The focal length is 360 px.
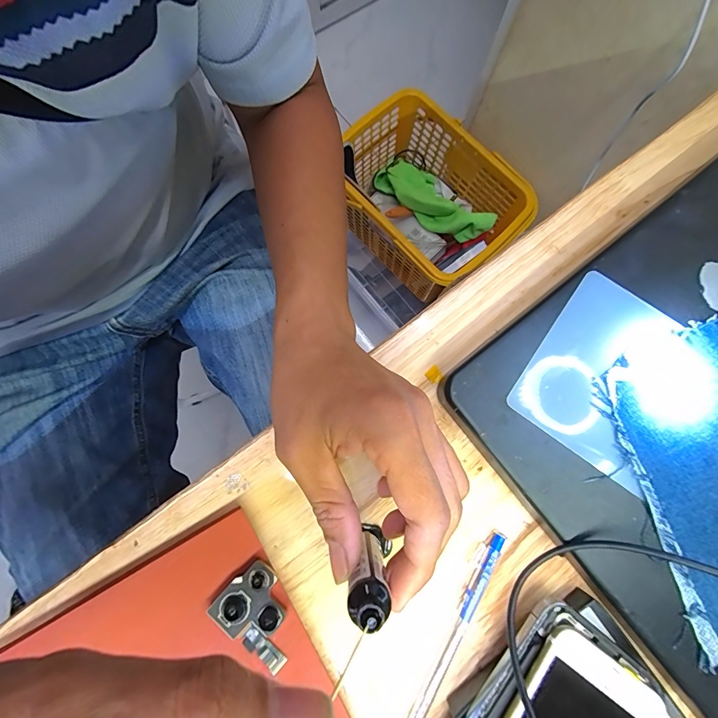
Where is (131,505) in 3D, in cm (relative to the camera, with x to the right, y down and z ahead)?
(-24.5, 15.8, 39.2)

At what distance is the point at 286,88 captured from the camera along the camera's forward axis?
26.3 cm

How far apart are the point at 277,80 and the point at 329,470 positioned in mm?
265

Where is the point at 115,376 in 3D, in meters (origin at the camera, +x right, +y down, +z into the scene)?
(-0.279, 0.021, 0.417)

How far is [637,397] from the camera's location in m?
0.215

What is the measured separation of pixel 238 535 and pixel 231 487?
29 mm

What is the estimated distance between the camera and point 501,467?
21.7 cm

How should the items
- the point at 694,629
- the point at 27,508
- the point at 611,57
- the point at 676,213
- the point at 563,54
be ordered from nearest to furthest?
1. the point at 694,629
2. the point at 676,213
3. the point at 27,508
4. the point at 611,57
5. the point at 563,54

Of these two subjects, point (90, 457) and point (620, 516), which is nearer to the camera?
point (620, 516)

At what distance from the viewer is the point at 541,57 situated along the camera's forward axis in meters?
0.518

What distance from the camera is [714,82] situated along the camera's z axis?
0.369 meters

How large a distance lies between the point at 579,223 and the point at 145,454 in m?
0.482

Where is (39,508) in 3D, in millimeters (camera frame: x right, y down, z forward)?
(-314, 147, 358)

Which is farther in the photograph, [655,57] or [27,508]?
[655,57]

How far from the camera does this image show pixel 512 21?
53.0cm

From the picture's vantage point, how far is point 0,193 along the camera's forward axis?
221 mm

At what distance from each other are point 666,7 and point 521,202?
0.307 metres

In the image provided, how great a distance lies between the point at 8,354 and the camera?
0.365 metres

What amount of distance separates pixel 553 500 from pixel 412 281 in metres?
0.621

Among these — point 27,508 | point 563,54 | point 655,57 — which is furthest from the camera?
point 563,54

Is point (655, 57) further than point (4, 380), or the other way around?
point (655, 57)

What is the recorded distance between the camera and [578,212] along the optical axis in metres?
0.266

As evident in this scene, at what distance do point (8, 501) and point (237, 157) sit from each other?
1.429ft
